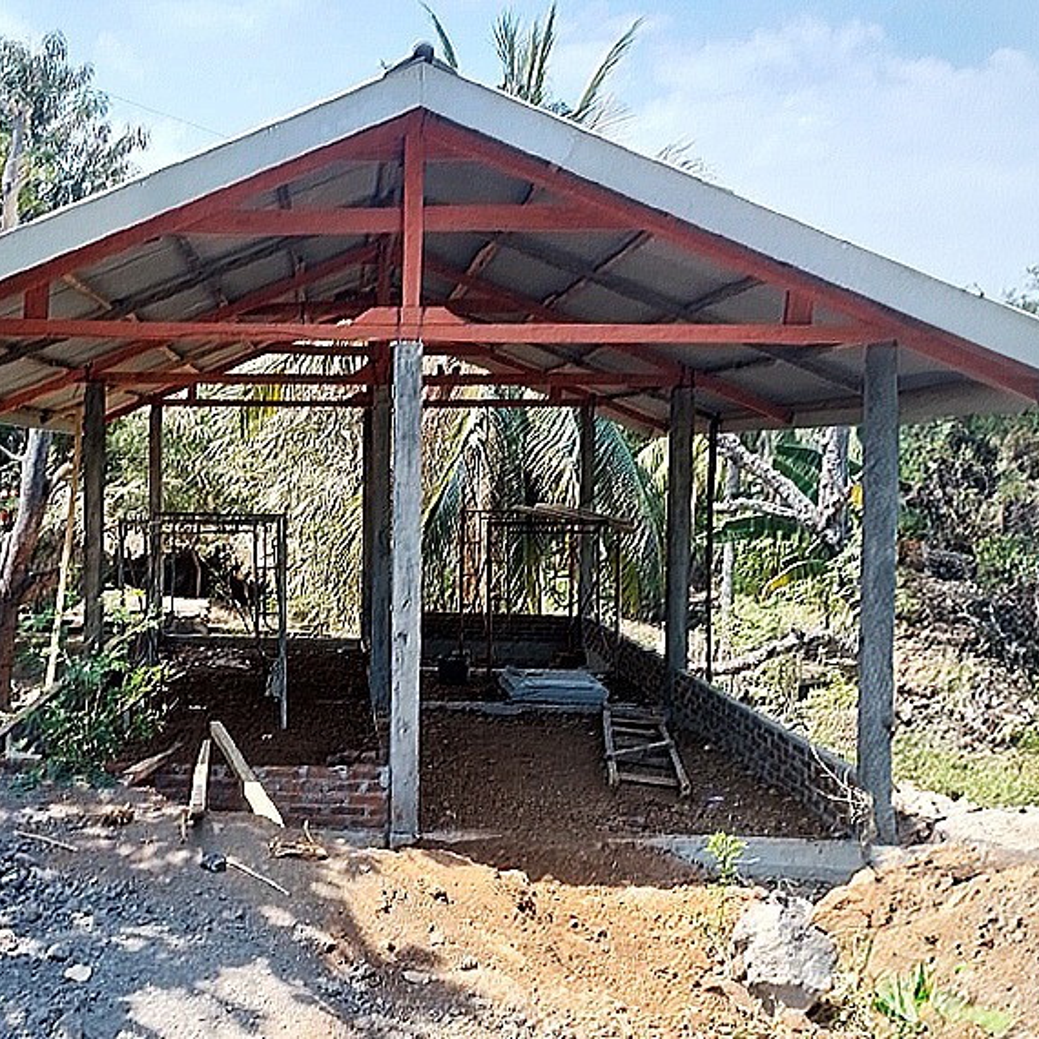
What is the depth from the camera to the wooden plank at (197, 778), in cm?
494.9
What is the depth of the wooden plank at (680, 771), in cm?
677.0
